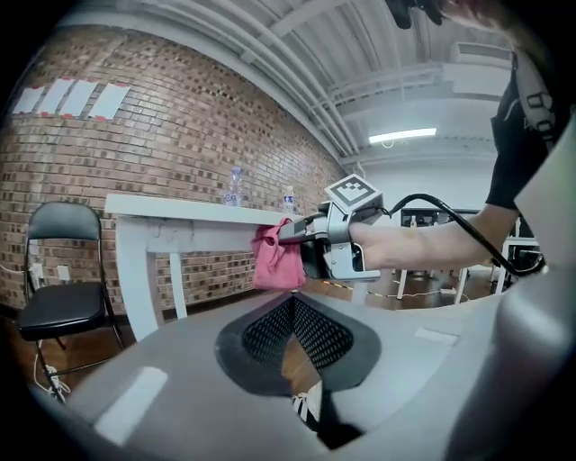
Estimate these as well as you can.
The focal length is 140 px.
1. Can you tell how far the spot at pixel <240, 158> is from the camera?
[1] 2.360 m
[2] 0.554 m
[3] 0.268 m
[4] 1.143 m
4
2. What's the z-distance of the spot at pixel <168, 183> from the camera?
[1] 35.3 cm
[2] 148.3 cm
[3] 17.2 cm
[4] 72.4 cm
4
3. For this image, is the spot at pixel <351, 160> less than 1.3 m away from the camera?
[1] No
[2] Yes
1
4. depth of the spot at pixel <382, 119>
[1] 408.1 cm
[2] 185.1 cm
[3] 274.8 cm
2
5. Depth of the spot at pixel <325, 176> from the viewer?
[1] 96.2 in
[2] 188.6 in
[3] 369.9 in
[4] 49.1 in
1
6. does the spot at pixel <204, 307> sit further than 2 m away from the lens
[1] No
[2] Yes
1
